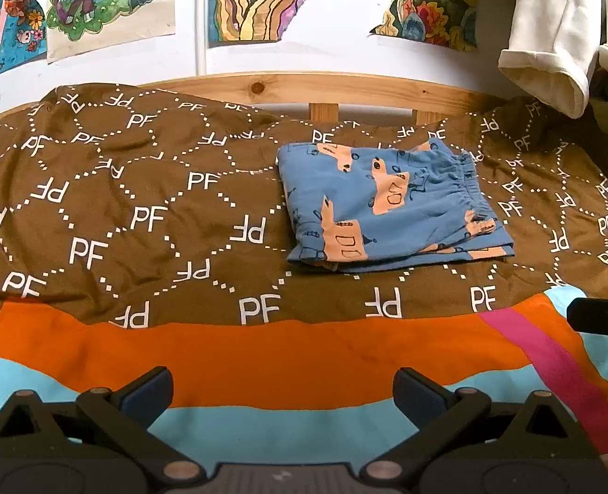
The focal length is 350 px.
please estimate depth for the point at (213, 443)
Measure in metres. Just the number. 0.161
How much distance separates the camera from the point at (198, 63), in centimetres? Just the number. 52.5
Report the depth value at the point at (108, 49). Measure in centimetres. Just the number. 47.3
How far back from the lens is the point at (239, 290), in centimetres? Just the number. 26.7
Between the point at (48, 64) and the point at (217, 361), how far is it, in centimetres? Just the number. 64.9
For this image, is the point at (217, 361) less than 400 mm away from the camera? yes
